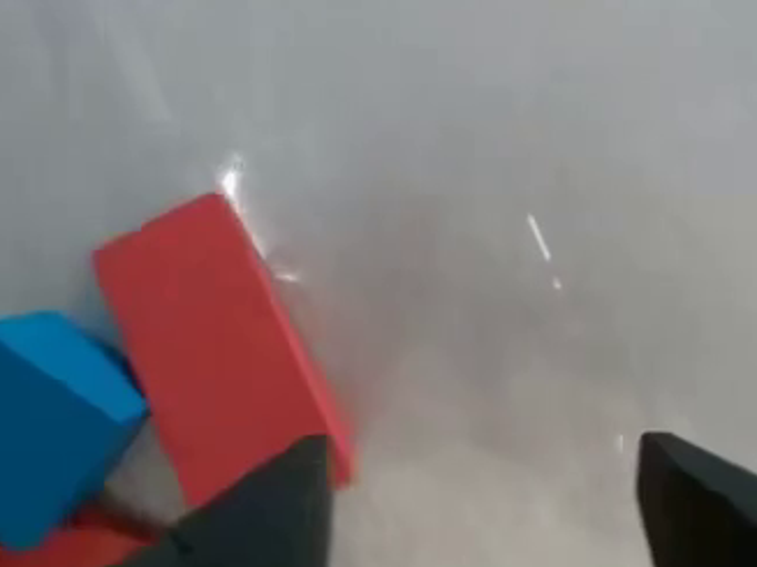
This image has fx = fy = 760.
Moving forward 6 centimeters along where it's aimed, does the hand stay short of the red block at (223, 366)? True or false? false
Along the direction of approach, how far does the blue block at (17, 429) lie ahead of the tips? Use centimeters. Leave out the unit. 1.5
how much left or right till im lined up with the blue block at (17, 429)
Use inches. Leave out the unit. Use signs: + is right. -3.1
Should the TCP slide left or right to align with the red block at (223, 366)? left
